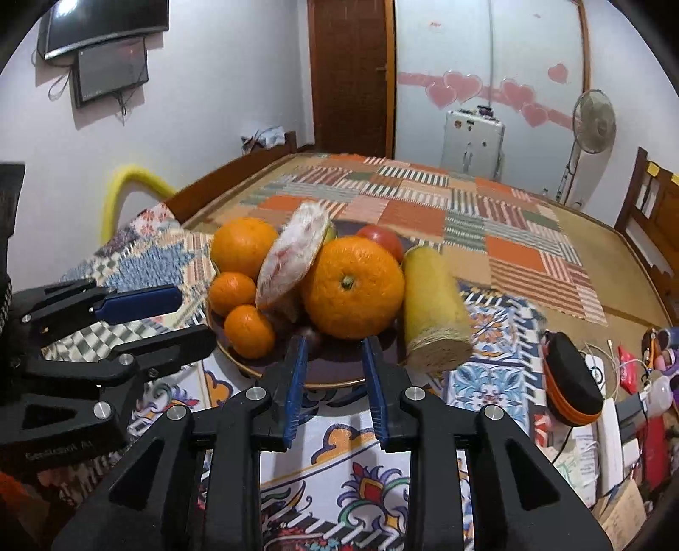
**Question:** Can you see whether the spot at <137, 386> or the yellow banana at pixel <432, 304> is farther from the camera?
**Answer:** The yellow banana at pixel <432, 304>

**Question:** what depth is the big orange at pixel <352, 286> at
**Answer:** 148 mm

**Question:** Which one is farther, camera-wise: the spot at <304, 98> or the plate at pixel <339, 372>?
**Answer:** The spot at <304, 98>

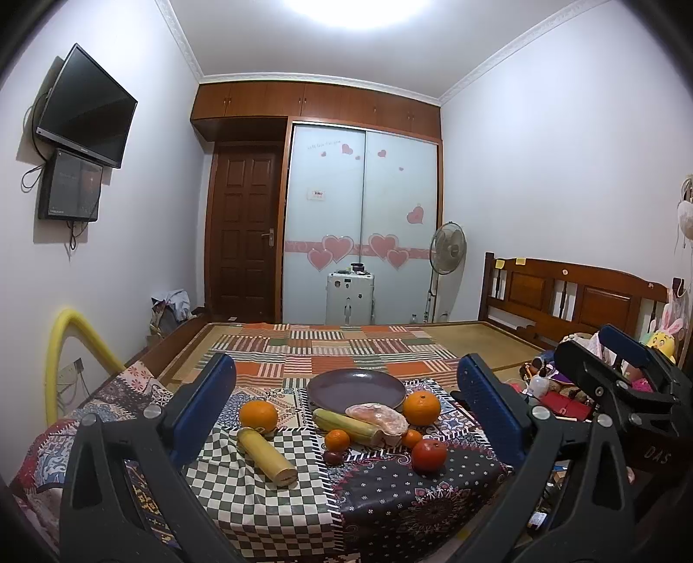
**Question:** Can you see whether the bed at pixel <455, 342> or the red tomato-like fruit at pixel <429, 455> is farther from the camera?
**Answer:** The bed

**Question:** what depth is the spot at <181, 194> at
**Answer:** 2095 mm

**Question:** Which one is farther, camera-wise: the dark grape at pixel <332, 456> or the empty purple plate at pixel <353, 386>?
**Answer:** The empty purple plate

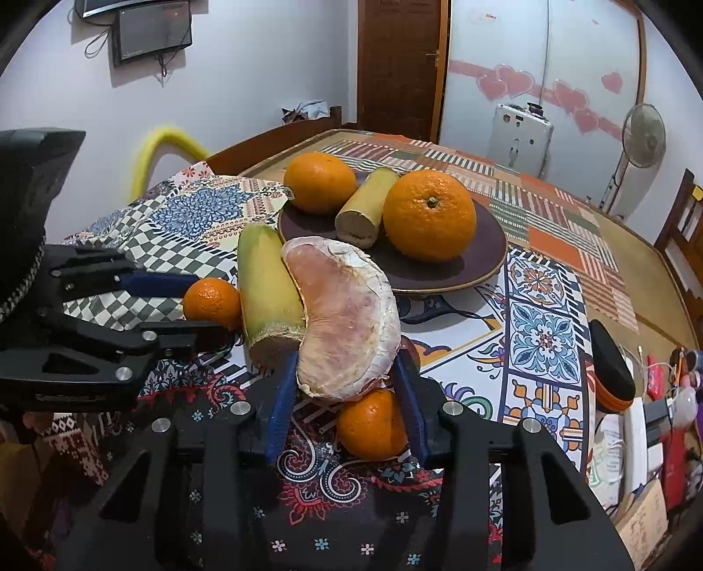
**Question:** Can you see whether the peeled pomelo segment at pixel <347, 316> or the dark brown plate at pixel <483, 259> is farther from the camera?
**Answer:** The dark brown plate

**Question:** what depth is the small mandarin at pixel <371, 425> at
**Answer:** 98 mm

**Question:** Which one is farther, camera-wise: the spot at <367, 126> or the spot at <323, 468>?
**Answer:** The spot at <367, 126>

